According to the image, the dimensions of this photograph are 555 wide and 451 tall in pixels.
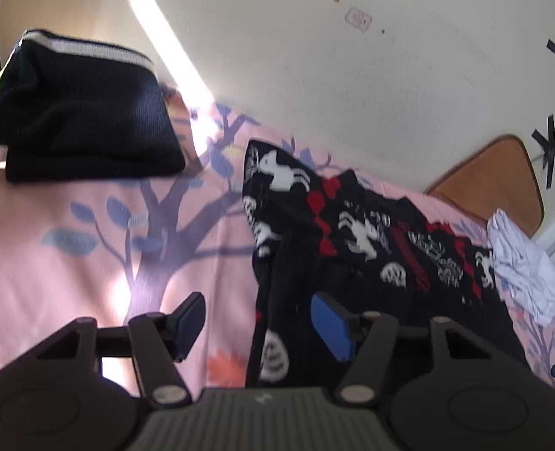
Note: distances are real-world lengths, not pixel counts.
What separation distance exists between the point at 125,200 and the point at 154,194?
0.029 meters

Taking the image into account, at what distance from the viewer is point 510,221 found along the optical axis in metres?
0.510

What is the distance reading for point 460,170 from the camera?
51.5 cm

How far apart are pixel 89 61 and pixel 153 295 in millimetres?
269

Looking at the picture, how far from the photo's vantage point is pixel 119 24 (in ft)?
1.098

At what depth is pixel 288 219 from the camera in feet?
0.911

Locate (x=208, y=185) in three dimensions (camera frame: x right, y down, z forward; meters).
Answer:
(-0.069, -0.040, 0.314)

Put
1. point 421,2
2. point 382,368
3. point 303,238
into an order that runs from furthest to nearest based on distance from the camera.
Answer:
point 421,2, point 303,238, point 382,368

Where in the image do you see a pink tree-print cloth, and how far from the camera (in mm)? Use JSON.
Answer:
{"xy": [41, 285], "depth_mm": 165}

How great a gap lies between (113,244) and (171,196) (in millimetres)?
81

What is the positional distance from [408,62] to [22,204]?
49.6cm

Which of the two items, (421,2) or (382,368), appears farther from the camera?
(421,2)

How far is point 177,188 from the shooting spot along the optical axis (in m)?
0.291

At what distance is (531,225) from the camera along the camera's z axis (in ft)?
2.015

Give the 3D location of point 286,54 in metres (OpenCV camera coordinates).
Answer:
(0.014, -0.233, 0.390)

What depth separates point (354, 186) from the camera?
1.386ft

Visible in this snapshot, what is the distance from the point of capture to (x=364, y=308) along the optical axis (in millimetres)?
267

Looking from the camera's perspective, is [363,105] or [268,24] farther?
[363,105]
